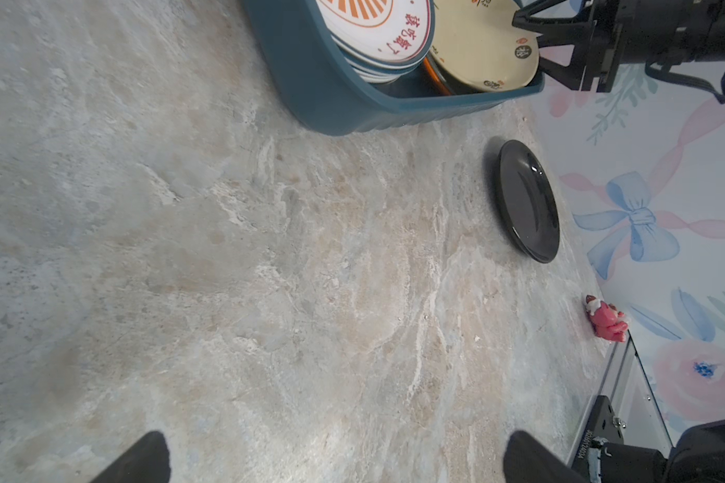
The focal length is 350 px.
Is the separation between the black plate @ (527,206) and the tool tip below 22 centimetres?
no
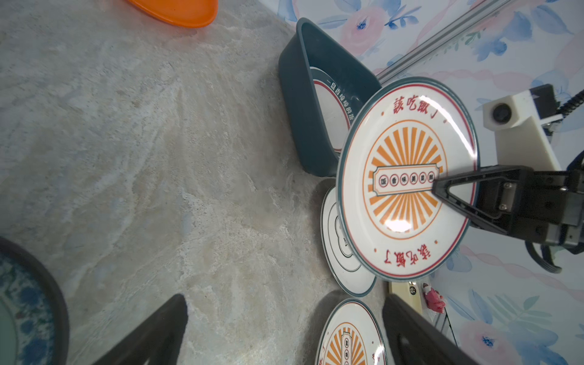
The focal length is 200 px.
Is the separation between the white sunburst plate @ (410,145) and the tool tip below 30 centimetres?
yes
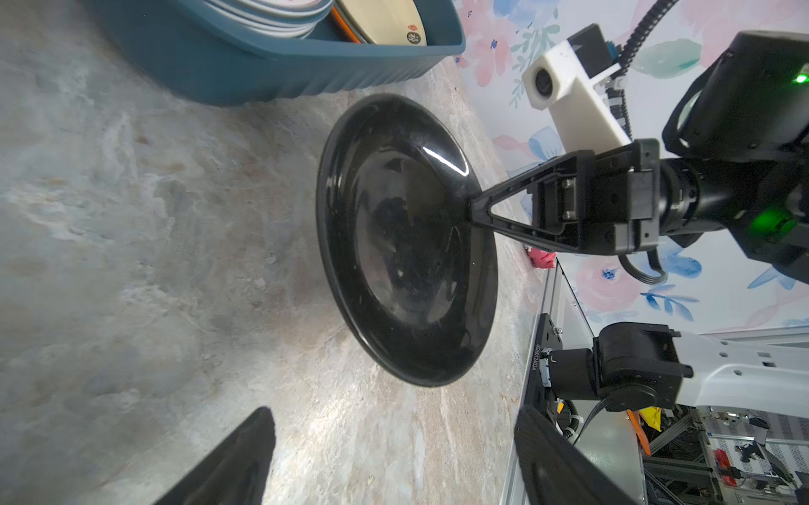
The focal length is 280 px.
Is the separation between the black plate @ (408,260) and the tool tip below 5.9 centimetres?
no
